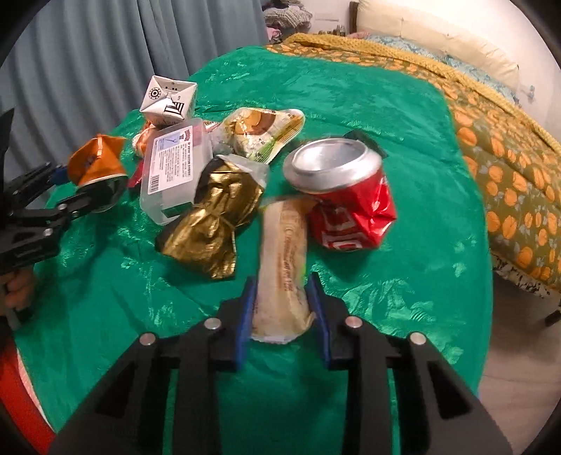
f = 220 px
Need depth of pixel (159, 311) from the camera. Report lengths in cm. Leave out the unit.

11.9

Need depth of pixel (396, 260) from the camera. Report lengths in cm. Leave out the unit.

13.1

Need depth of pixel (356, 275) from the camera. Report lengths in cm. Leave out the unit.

12.8

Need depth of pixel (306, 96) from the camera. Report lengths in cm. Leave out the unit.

30.6

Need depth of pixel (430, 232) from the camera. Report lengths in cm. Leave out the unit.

14.0

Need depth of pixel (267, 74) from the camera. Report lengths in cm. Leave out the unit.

40.7

